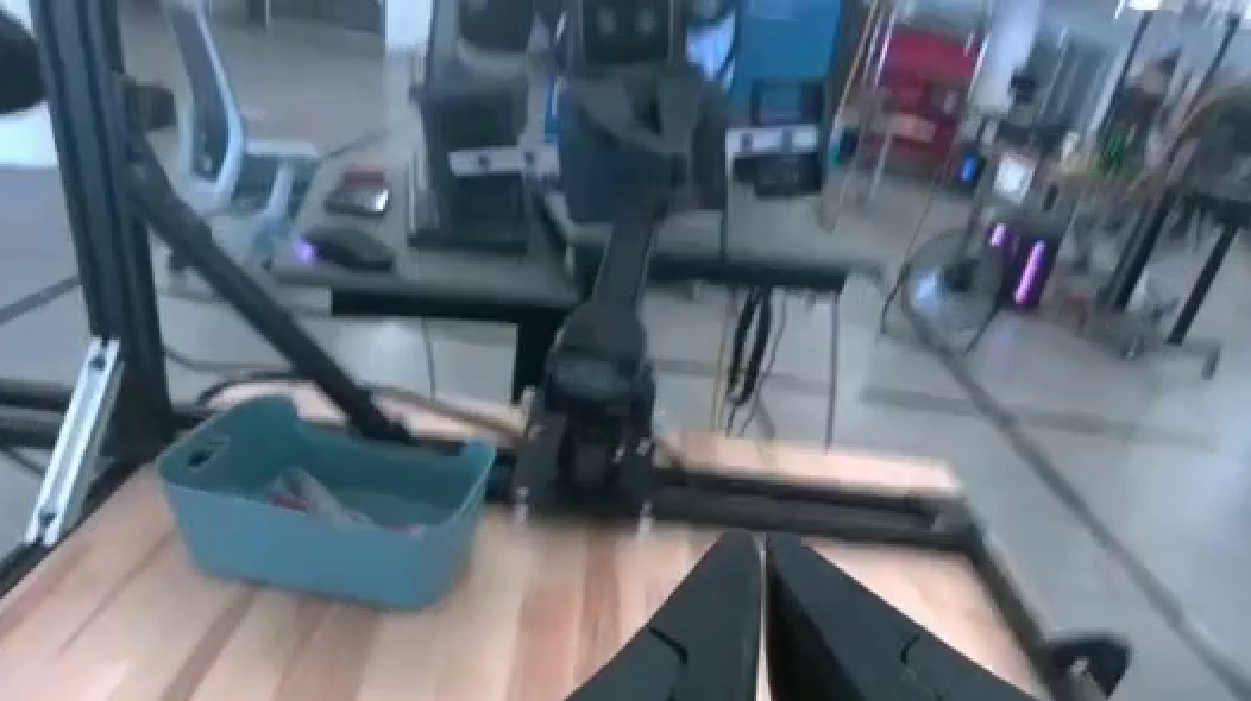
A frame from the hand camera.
<question>Give me the depth of the teal bin. Answer in meters. Answer in JSON.</question>
<answer>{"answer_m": 0.517}</answer>
